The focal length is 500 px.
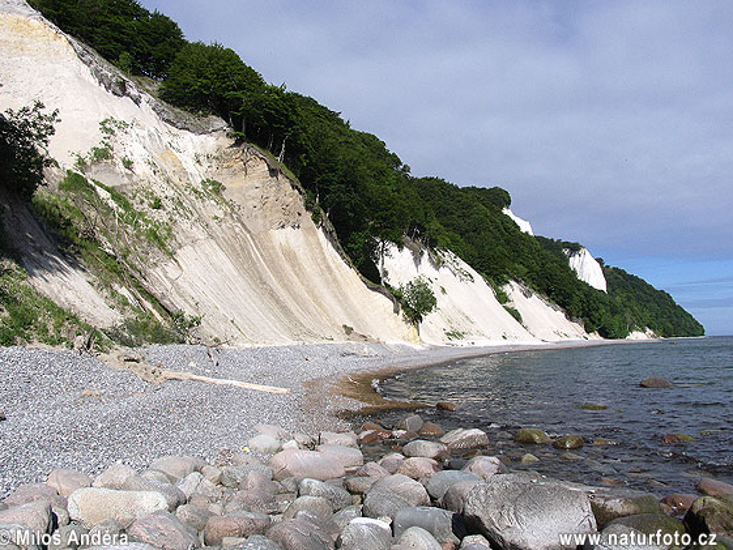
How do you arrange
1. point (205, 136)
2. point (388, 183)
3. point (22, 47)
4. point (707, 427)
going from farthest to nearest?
point (388, 183), point (205, 136), point (22, 47), point (707, 427)

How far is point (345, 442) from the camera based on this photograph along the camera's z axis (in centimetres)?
1063

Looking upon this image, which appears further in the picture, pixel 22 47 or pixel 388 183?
pixel 388 183

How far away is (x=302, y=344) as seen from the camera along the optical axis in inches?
991

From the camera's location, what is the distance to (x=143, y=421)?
9.38 m

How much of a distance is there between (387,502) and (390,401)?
31.8 feet

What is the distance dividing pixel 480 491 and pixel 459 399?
12.2m

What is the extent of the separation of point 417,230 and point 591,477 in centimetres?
4611

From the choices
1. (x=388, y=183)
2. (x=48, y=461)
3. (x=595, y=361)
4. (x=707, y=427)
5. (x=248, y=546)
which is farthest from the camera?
(x=388, y=183)

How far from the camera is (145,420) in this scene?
9493mm

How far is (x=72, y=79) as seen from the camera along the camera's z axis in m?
25.2

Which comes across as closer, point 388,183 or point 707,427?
point 707,427

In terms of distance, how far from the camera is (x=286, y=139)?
1432 inches

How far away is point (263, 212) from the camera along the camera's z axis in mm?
31385

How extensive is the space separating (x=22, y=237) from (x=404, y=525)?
49.1ft

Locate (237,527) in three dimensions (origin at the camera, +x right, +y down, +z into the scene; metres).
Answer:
(-1.50, 2.92, 5.79)

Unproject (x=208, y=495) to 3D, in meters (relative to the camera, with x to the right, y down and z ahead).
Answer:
(-2.22, 3.10, 7.00)

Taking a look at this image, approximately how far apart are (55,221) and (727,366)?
37460 mm

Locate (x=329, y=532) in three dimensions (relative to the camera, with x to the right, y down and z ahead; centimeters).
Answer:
(-46, 321, 623)

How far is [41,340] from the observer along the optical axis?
1211cm

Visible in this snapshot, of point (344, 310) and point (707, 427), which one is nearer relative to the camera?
point (707, 427)

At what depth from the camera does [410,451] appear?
33.2 feet

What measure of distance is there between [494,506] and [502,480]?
16.3 inches
